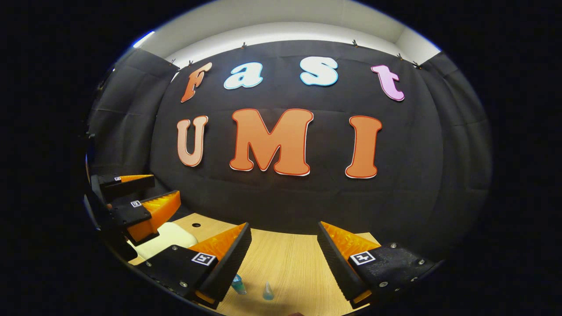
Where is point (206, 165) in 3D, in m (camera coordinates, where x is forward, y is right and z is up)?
(0.638, -0.389, -0.017)

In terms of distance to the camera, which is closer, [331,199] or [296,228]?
[331,199]

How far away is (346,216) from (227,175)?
1.986ft

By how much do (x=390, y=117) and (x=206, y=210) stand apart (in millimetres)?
1112

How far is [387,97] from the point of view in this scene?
0.460 m

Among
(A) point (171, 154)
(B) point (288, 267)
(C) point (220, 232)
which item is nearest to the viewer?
(B) point (288, 267)

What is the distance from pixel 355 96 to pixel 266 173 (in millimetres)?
548

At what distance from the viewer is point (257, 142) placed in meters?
0.577

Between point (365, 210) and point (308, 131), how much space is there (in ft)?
1.625

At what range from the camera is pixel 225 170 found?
62.5 cm

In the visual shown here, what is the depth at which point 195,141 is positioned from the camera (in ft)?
2.079

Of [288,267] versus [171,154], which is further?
[171,154]

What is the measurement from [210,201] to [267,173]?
0.392 meters

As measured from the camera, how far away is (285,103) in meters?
0.554

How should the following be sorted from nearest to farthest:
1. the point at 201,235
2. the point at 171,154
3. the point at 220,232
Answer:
1. the point at 201,235
2. the point at 220,232
3. the point at 171,154

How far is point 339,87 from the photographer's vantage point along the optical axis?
19.86 inches

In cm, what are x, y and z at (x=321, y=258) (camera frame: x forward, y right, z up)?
(44.1, 15.9, -45.3)

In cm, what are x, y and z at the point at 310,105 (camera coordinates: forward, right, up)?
(53.7, 11.2, 26.7)

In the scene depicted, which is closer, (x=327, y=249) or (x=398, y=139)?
(x=327, y=249)

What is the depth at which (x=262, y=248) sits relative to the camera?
0.514 metres

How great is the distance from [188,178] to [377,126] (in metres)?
1.009

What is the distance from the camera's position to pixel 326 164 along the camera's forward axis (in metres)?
0.552

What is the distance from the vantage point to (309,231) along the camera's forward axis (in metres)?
0.634
